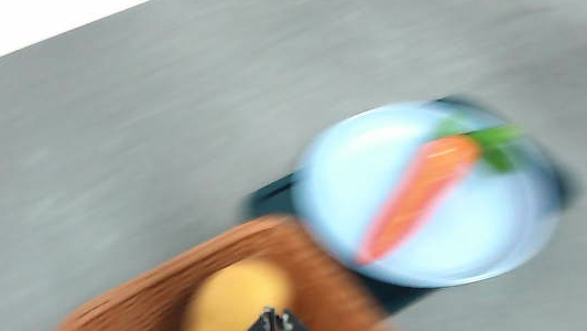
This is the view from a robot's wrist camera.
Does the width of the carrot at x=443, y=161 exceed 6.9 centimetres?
No.
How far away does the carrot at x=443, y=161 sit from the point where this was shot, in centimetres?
47.5
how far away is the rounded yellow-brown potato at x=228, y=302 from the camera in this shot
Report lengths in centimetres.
33.1
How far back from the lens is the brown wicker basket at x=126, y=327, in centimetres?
36.3
